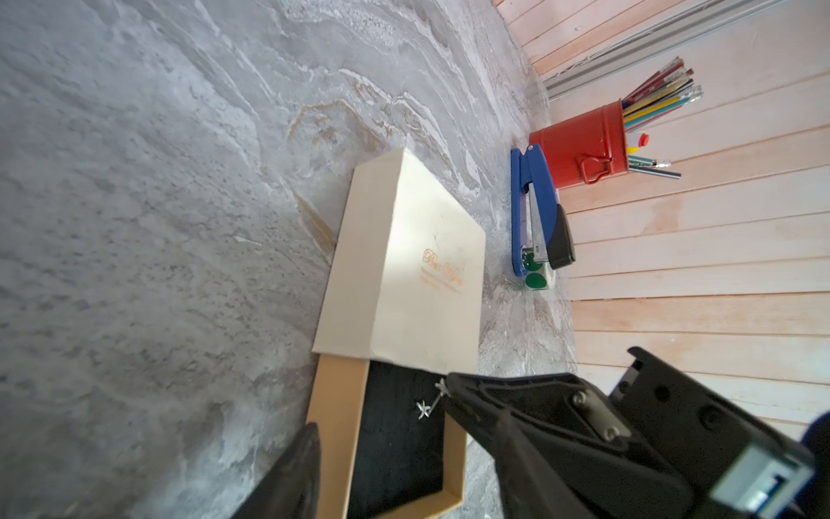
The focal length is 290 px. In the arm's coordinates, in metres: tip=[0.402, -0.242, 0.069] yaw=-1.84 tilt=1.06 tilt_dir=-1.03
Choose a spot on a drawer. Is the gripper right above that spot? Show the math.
Drawer: at (339, 426)
Spot straight below the gripper: (359, 417)
Gap right in the picture ≈ -0.005 m
Gap up in the picture ≈ -0.004 m
Picture right, in the arm's axes = (cos(yaw), sin(yaw)) = (cos(-1.84), sin(-1.84)) = (-0.266, -0.964)
Picture up, in the arm's axes = (-sin(yaw), cos(yaw)) = (0.964, -0.266)
Move = gap right × picture right + gap up × picture up = -0.005 × (-0.266, -0.964) + (-0.004) × (0.964, -0.266) = (-0.003, 0.006) m
Goal = tip + move = (0.402, -0.242) + (-0.003, 0.006) = (0.399, -0.236) m
Length of the move = √((-0.003)² + 0.006²) = 0.007 m
Lined up (within 0.02 m)? 0.007 < 0.02, so yes
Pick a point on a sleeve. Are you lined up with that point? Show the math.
Sleeve: at (403, 270)
Spot straight below the gripper: (359, 417)
Gap right in the picture ≈ 0.014 m
Gap up in the picture ≈ 0.054 m
Picture right, in the arm's axes = (cos(yaw), sin(yaw)) = (cos(-1.84), sin(-1.84)) = (-0.266, -0.964)
Picture up, in the arm's axes = (-sin(yaw), cos(yaw)) = (0.964, -0.266)
Move = gap right × picture right + gap up × picture up = 0.014 × (-0.266, -0.964) + 0.054 × (0.964, -0.266) = (0.048, -0.028) m
Goal = tip + move = (0.402, -0.242) + (0.048, -0.028) = (0.450, -0.270) m
Length of the move = √(0.048² + (-0.028)²) = 0.056 m
Lined up (within 0.02 m)? 0.056 ≥ 0.02, so no
